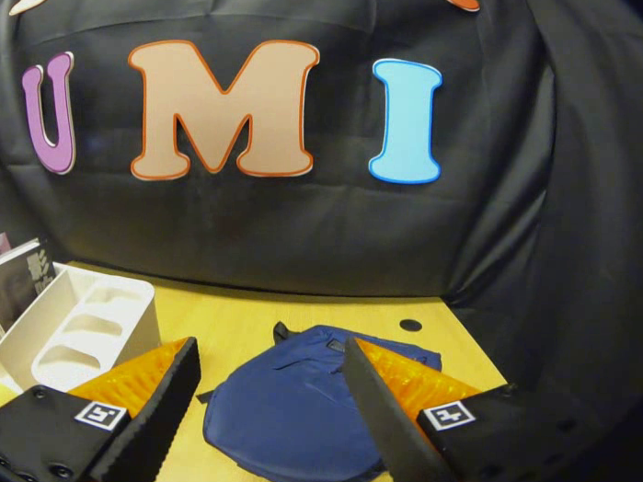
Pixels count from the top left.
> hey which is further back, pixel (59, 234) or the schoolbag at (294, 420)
pixel (59, 234)
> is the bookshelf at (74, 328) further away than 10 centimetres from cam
yes
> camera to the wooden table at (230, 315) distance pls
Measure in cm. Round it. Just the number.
58
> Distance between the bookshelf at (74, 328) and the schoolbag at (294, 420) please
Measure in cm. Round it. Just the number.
31
